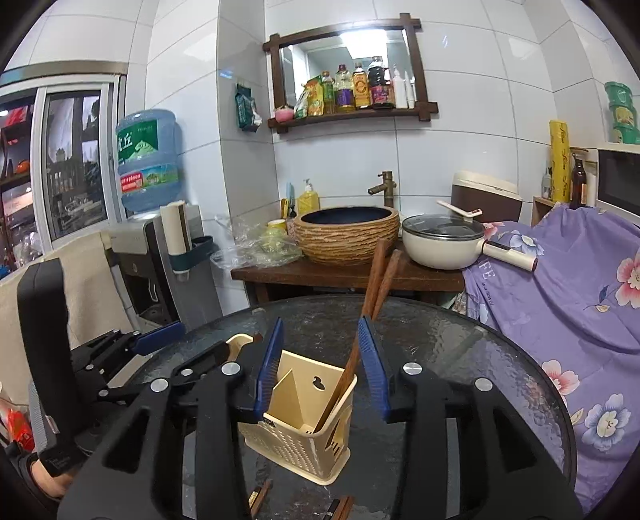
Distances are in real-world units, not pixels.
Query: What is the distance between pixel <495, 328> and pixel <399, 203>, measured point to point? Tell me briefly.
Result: About 0.692 m apart.
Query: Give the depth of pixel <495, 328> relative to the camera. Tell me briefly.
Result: Estimated at 0.531 m.
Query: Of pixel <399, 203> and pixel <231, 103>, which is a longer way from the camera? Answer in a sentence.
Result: That's pixel <399, 203>.
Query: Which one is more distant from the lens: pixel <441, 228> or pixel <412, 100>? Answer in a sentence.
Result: Pixel <412, 100> sits farther back.
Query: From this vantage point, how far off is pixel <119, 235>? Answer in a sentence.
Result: The depth is 0.703 m.
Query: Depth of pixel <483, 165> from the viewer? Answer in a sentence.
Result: The camera is 0.863 m from pixel <483, 165>.
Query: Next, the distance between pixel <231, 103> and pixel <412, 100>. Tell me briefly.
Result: approx 0.730 m
